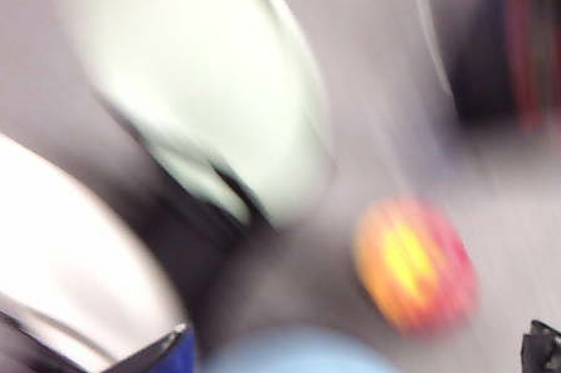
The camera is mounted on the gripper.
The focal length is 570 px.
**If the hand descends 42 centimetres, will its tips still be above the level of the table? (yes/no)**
no

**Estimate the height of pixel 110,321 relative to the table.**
~5 centimetres

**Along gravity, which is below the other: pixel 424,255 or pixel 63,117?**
pixel 63,117

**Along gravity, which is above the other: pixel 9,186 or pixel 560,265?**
pixel 9,186

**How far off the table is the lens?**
~41 centimetres

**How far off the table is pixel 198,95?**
~10 centimetres

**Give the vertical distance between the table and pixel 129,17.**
~13 centimetres

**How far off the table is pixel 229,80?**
~10 centimetres

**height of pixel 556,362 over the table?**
~31 centimetres

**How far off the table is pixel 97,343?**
~4 centimetres

